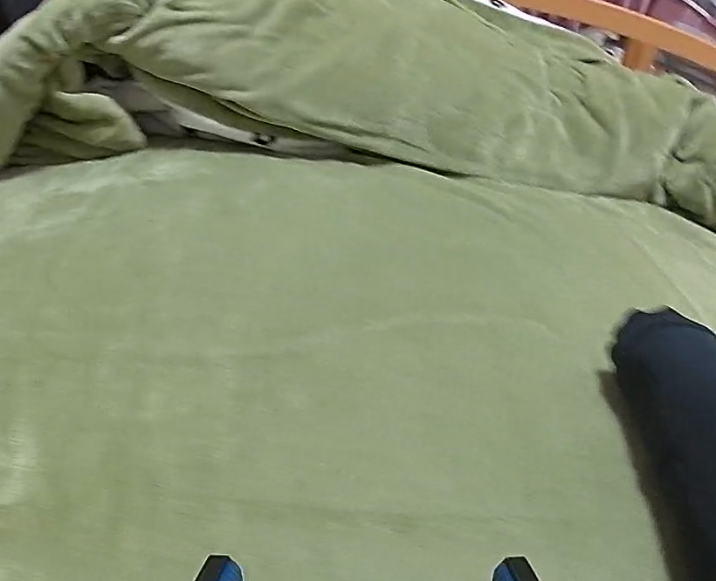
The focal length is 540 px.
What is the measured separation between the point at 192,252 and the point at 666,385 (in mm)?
333

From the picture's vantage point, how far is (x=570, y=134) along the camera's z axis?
0.604 m

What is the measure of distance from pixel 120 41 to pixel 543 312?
1.750 feet

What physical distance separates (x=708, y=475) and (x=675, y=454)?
0.086ft

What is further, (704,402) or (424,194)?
(424,194)

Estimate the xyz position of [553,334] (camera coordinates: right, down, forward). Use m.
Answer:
(0.130, 0.025, 0.343)

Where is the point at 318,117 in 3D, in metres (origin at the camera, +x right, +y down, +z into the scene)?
(-0.042, -0.192, 0.566)

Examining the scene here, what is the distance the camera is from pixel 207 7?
21.41 inches

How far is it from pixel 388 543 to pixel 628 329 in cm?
20.1

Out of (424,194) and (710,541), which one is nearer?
(710,541)

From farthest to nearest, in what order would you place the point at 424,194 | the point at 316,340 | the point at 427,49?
the point at 427,49
the point at 424,194
the point at 316,340

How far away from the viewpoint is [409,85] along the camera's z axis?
0.587 meters

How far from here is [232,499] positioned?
0.712 feet

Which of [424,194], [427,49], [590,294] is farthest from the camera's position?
[427,49]

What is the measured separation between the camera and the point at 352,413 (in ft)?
0.875

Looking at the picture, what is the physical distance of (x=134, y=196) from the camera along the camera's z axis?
1.621 feet

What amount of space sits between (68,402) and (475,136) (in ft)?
1.619

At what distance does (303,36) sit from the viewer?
58.0 centimetres

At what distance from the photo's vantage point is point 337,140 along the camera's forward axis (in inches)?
22.65

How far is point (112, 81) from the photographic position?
2.001 feet

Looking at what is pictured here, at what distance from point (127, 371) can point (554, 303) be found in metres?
0.291

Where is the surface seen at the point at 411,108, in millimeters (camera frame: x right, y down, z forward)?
(58, -208, 581)
